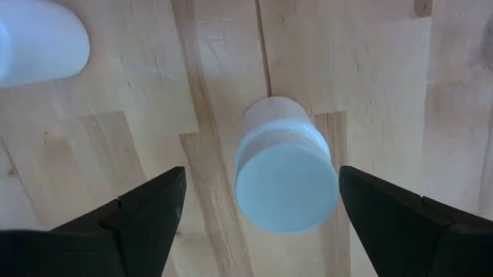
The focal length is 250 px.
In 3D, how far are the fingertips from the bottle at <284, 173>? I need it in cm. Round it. About 3 cm straight-line.
